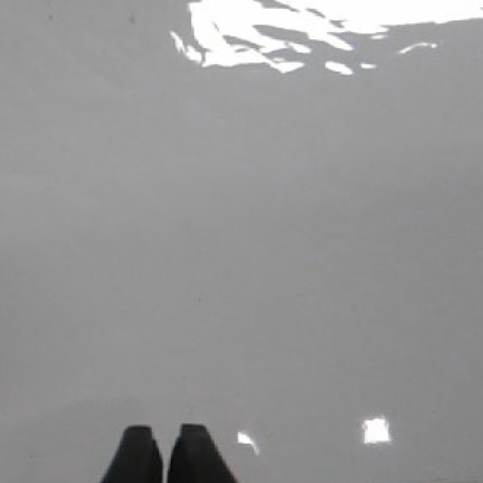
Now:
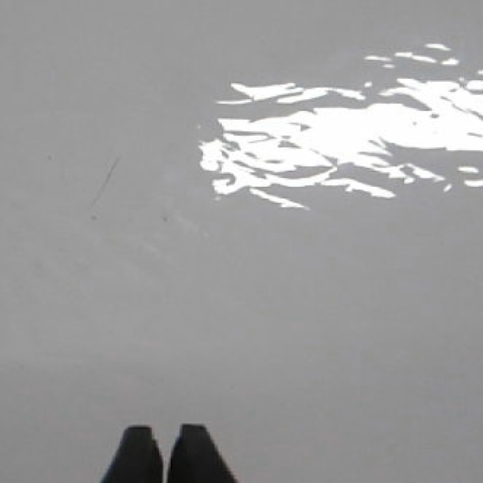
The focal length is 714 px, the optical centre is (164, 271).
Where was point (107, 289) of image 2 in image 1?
[65, 101]
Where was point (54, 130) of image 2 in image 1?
out of view
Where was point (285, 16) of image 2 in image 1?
out of view
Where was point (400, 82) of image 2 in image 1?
out of view
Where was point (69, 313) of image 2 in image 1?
[22, 127]
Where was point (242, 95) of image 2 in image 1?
out of view
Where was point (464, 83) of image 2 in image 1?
out of view
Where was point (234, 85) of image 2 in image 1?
out of view
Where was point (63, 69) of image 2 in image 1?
out of view
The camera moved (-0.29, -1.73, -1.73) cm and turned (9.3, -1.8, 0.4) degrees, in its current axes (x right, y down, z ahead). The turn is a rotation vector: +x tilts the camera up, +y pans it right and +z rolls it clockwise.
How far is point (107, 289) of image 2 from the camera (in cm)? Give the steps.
In image 1: (65, 101)
Lens distortion: small
Without the rotation = (65, 101) rotated by (-9.3, 1.8, -0.4) degrees = (89, 221)
Disparity in y = 221 - 289 = -68 px
Pixels from centre = 221 - 271 = -50 px
Depth = (focal length × move down - pixels from centre × move ahead) / disparity = (714 × (-1.73) - (-50) × (-1.73)) / (-68) = (-1235.22 - 86.5) / (-68) = -1321.72 / (-68) = 19.4 cm
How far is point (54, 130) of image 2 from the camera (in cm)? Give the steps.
In image 1: out of view, so can't triangulate
Estimated depth ≈ 21.0 cm
